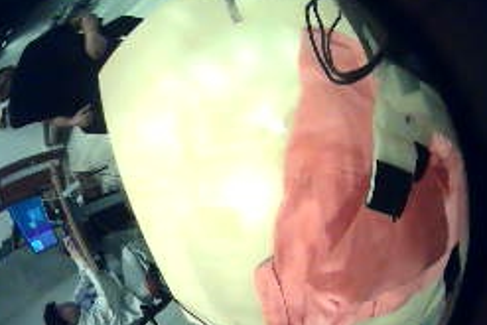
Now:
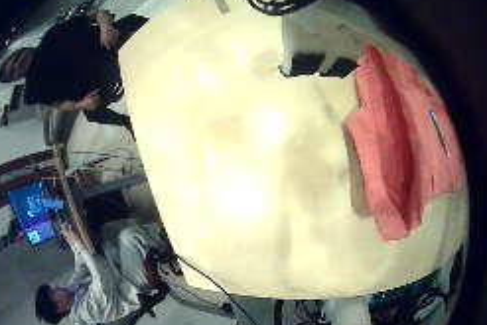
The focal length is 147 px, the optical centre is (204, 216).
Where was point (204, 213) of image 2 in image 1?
[199, 281]
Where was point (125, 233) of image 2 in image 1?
[126, 248]
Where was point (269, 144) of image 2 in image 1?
[267, 248]
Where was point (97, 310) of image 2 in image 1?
[103, 322]
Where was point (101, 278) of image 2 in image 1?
[105, 293]
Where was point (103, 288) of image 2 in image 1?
[108, 303]
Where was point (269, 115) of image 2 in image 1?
[273, 218]
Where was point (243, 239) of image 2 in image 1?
[235, 307]
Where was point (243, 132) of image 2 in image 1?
[241, 230]
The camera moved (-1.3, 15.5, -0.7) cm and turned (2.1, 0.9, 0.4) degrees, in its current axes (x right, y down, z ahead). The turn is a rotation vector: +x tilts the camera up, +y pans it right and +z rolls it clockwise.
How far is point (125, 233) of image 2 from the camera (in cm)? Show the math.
Match in image 1: (126, 248)
Lens distortion: too large to triangulate
Depth by eye ≈ 91.4 cm
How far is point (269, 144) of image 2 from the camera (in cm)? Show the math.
Match in image 1: (267, 248)
Lens distortion: too large to triangulate
Depth by eye ≈ 19.3 cm
